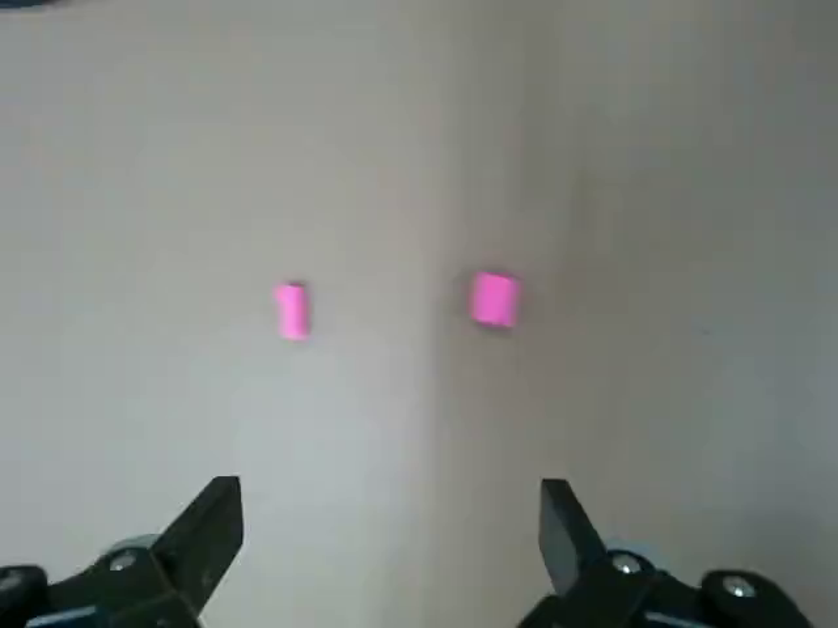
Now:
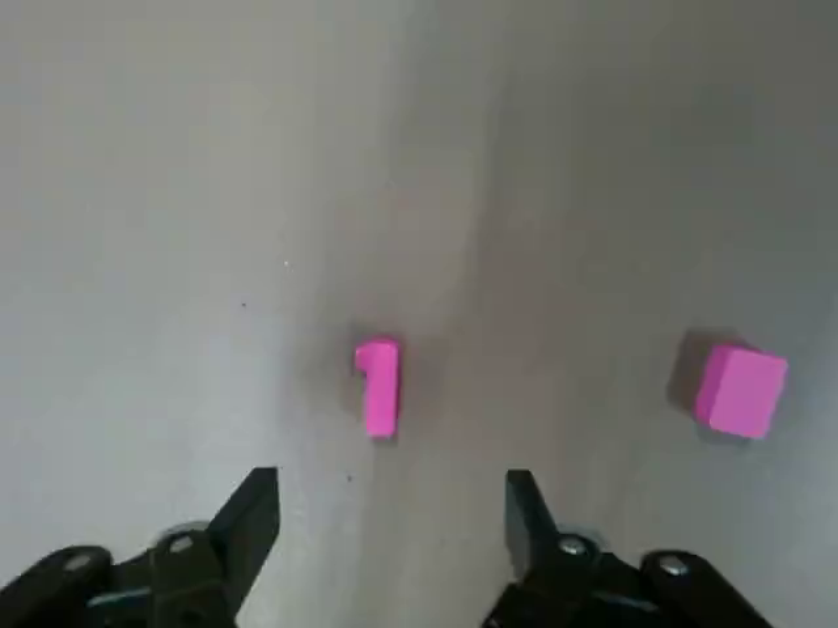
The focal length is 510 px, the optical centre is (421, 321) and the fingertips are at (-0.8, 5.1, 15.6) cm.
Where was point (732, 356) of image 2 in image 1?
[480, 276]
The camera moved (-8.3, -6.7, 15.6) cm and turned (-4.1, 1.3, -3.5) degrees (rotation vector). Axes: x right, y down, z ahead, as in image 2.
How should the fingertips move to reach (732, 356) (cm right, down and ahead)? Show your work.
Match in image 1: (480, 276)
Lens distortion: small
Corrected for the turn = (480, 276) rotated by (4.1, -1.3, 3.5) degrees = (473, 242)
Parallax in x = 473 − 732 = -259 px
Pixels from centre = 473 − 421 = 52 px
Depth = (focal length × move right − pixels from centre × move ahead) / parallax = (510 × (-8.3) − 52 × 15.6) / (-259) = (-4233 − 811.2) / (-259) = -5044.2 / (-259) = 19.5 cm
Right of the camera = (x − centre x) × depth / focal length = (732 − 421) × 19.5 / 510 = 11.9 cm
Down from the camera = (y − centre y) × depth / focal length = (356 − 321) × 19.5 / 510 = 1.3 cm
Offset = (right, down, depth) − fingertips = (11.9, 1.3, 19.5) − (-0.8, 5.1, 15.6) = (12.7, -3.8, 3.9) cm
Would the fingertips close on that exact spot? no
